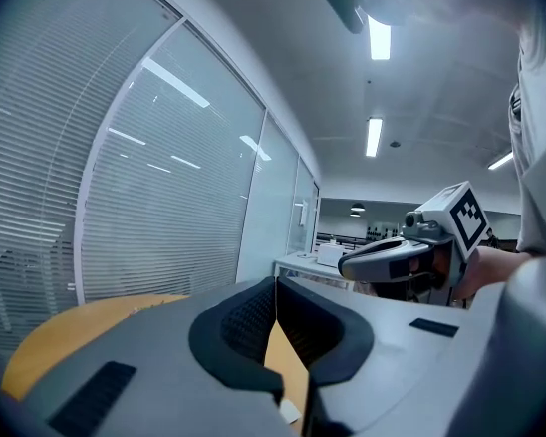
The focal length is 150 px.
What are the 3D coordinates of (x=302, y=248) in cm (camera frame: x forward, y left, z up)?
(307.6, -60.8, -63.6)

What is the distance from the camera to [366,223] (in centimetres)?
418.6

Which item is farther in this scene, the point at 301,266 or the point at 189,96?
the point at 301,266

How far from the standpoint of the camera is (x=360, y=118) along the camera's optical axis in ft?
7.607

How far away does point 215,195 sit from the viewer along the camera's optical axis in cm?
103.7

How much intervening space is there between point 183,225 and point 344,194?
13.471ft

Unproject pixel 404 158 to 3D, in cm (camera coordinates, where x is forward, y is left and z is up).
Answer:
(310.4, -357.0, 156.5)

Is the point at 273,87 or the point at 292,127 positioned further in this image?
the point at 292,127

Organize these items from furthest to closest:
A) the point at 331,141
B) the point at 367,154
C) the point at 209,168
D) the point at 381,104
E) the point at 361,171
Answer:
1. the point at 361,171
2. the point at 331,141
3. the point at 367,154
4. the point at 381,104
5. the point at 209,168

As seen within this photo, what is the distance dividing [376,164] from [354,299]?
15.438ft

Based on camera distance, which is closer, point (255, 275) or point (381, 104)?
point (255, 275)

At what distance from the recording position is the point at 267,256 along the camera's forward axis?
1792mm

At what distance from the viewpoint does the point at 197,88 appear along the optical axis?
715 mm

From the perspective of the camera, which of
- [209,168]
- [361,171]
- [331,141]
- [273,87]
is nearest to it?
[209,168]

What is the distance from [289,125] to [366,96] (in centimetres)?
151.8

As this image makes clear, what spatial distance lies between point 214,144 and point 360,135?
3.259m

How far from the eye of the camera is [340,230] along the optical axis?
4.444m

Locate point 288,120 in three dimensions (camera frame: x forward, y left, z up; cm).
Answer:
(190.2, -22.5, 141.7)

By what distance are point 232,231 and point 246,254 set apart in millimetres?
314

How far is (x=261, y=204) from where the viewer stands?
1573 millimetres

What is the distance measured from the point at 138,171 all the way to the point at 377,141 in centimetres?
333.1

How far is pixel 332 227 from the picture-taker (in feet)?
14.777

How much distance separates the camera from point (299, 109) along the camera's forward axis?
225.6cm
